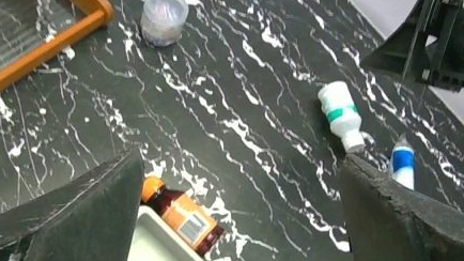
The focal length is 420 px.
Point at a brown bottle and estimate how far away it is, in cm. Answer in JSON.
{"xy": [185, 217], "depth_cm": 43.0}
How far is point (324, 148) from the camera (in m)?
0.602
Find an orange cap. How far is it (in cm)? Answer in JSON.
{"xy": [155, 183], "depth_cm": 44.5}
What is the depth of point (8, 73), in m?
0.454
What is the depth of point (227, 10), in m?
0.675
